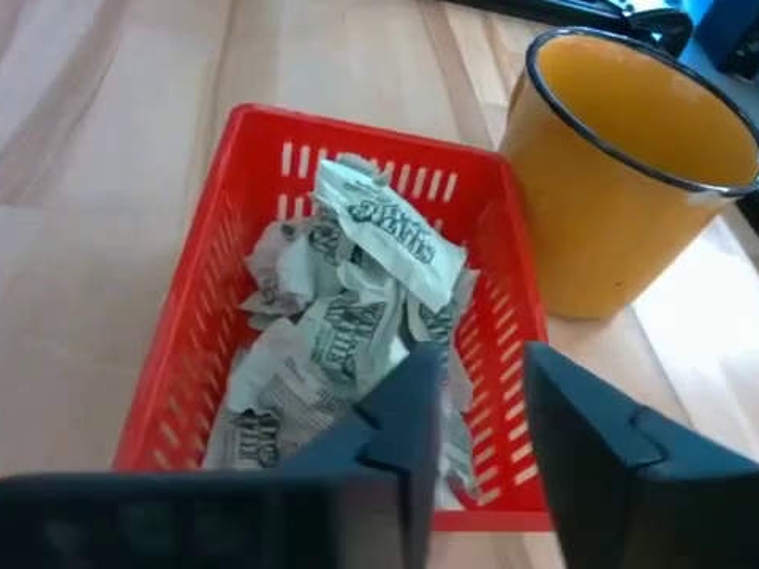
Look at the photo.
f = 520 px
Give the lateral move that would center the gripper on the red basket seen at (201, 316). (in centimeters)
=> 8.2 centimeters to the left.
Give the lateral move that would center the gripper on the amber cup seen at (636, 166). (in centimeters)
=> 5.5 centimeters to the right.
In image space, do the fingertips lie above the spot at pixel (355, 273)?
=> No.
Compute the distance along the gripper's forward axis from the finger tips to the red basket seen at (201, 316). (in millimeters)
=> 43 millimeters.
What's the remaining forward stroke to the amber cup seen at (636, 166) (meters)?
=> 0.083 meters.
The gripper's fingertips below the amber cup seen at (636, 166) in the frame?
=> Yes.
